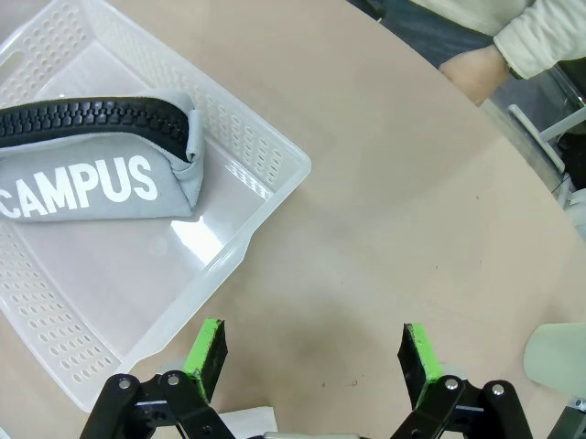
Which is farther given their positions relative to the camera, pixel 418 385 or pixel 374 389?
pixel 374 389

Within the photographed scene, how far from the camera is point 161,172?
204mm

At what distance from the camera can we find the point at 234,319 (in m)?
0.247

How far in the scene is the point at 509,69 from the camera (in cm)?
37.1

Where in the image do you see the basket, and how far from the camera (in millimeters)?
[260,146], 214 millimeters

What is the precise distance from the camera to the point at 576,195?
119.2cm

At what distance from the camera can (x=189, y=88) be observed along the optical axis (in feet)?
0.703

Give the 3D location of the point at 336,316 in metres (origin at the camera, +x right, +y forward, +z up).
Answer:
(0.034, 0.257, -0.072)

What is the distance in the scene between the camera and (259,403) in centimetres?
23.8

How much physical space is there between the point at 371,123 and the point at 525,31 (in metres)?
0.286

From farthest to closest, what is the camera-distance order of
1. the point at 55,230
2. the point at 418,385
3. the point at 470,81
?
the point at 470,81
the point at 55,230
the point at 418,385

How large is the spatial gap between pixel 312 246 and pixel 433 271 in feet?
0.366

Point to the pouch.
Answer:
[92, 178]

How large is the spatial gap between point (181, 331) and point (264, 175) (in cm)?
13.8

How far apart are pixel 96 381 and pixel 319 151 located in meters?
0.249

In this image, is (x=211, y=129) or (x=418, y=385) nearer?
(x=418, y=385)

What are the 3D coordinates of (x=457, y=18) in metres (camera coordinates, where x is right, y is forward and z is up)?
(0.237, 0.369, 0.301)

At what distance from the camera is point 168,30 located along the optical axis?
28.4 centimetres

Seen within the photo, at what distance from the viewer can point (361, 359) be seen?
25.3 cm
